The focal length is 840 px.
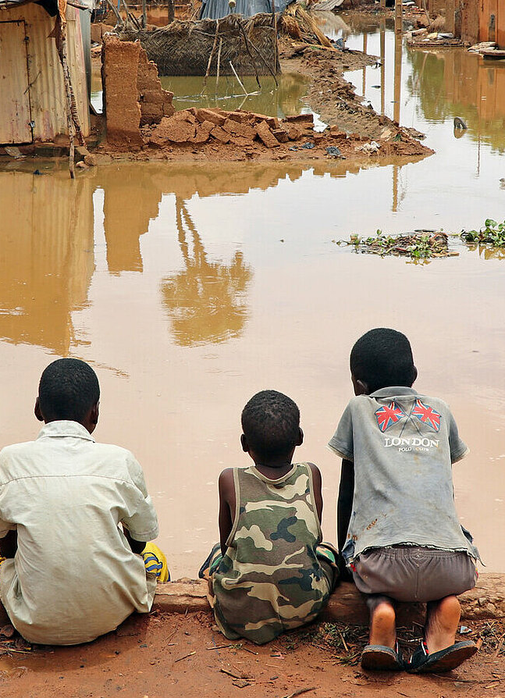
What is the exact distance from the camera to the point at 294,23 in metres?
30.7

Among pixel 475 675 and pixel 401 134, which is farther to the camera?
pixel 401 134

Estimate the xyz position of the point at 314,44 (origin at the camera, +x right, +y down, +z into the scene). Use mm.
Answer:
(2209, -10784, 29562)

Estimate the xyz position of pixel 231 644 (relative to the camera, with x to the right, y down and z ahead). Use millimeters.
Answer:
(-67, 932, 2634)

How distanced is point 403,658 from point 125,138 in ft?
37.4

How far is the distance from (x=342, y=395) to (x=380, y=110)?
13.2 metres

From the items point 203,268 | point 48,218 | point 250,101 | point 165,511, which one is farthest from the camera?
point 250,101

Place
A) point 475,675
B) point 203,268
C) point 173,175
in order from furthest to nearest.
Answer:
point 173,175
point 203,268
point 475,675

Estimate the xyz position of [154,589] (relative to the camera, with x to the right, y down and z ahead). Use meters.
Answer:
(-0.33, 0.80, 2.78)

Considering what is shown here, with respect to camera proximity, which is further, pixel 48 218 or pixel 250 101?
pixel 250 101

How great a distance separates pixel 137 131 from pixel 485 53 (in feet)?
57.6

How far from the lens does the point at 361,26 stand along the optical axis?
141 ft

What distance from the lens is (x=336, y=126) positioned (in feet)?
45.4

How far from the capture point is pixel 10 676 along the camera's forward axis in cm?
247

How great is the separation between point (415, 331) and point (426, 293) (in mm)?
938

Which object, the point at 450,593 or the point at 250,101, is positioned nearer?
the point at 450,593

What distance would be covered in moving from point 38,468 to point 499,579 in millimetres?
1584

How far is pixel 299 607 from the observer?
2.61 m

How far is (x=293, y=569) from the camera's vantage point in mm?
2580

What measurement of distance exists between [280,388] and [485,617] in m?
2.52

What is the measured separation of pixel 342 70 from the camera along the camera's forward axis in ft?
79.7

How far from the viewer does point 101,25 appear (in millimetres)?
28296

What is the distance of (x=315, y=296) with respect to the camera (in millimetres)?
6893
